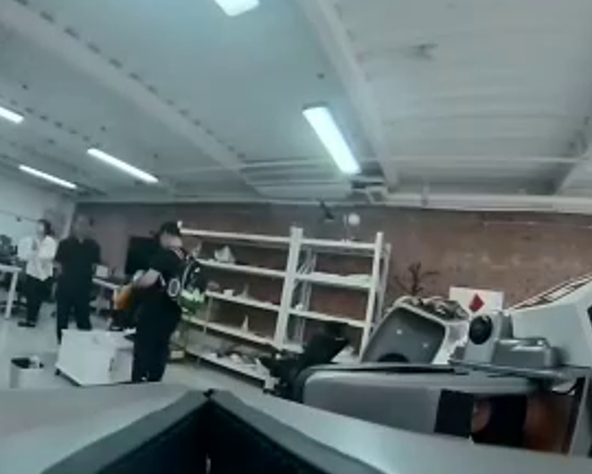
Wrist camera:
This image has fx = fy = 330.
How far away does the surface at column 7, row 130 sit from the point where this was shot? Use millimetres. 3649 mm.
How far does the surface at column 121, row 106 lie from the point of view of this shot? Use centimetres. 324.2 cm.
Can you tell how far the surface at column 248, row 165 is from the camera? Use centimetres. 448.6 cm.
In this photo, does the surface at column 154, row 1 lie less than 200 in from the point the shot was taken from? Yep.
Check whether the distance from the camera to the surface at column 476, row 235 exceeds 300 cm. Yep.
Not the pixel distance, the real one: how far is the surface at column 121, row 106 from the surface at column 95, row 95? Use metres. 0.330 m.
